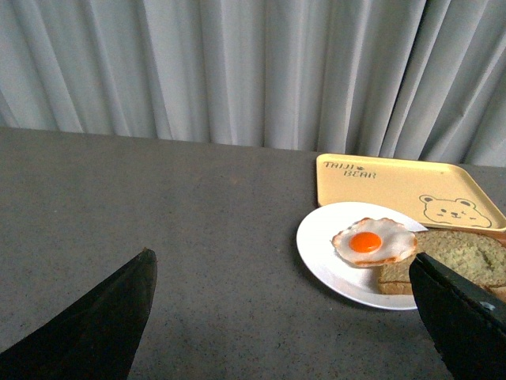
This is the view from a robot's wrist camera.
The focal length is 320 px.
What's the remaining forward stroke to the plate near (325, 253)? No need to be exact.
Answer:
Approx. 0.26 metres
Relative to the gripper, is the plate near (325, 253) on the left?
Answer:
No
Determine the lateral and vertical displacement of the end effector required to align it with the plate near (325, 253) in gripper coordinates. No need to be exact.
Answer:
Right 0.09 metres, down 0.22 metres
